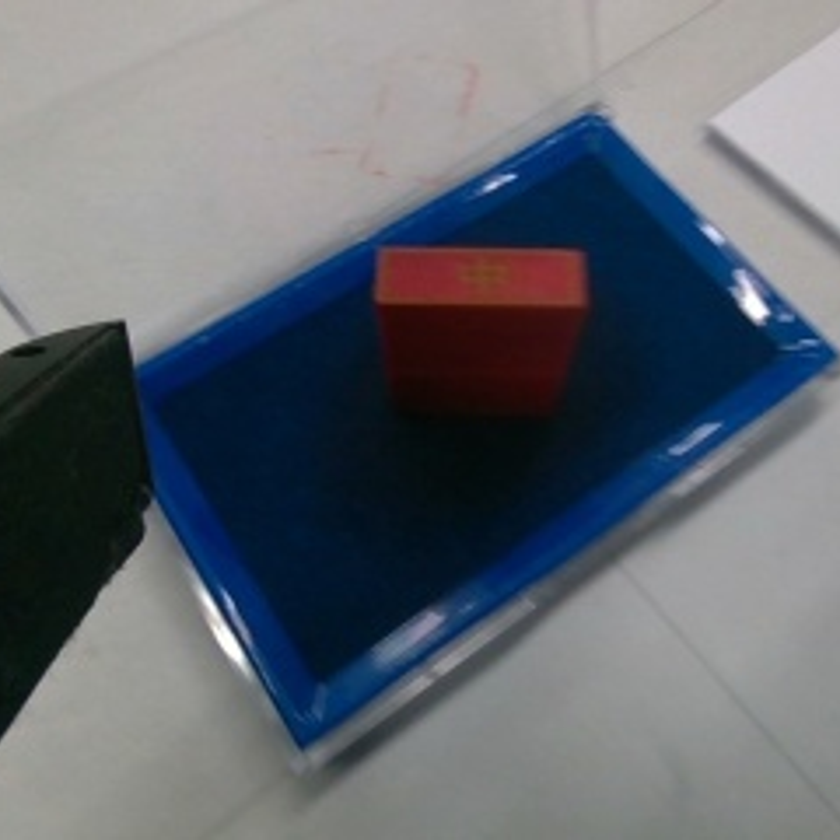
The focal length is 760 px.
Is a small cleared corner of the counter enough for the blue tray seen at [372, 523] if it's enough for the red block seen at [481, 306]?
[A] no
[B] yes
A
Would recording the width of the blue tray seen at [372, 523] in place of the width of the red block seen at [481, 306] underestimate or overestimate the true width of the red block seen at [481, 306]?
[A] underestimate
[B] overestimate
B
